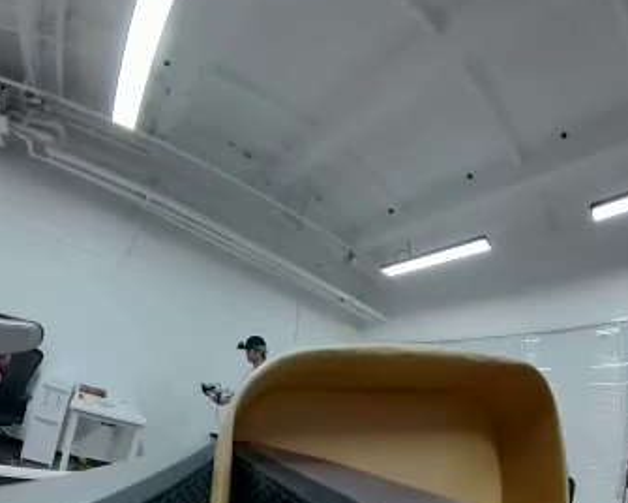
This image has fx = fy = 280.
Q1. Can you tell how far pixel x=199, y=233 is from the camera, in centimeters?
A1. 301.2

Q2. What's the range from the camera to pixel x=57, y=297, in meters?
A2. 2.101

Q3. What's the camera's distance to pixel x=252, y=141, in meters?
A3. 3.271

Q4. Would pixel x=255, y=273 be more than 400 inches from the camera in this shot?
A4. Nope.

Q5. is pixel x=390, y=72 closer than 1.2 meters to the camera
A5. Nope.

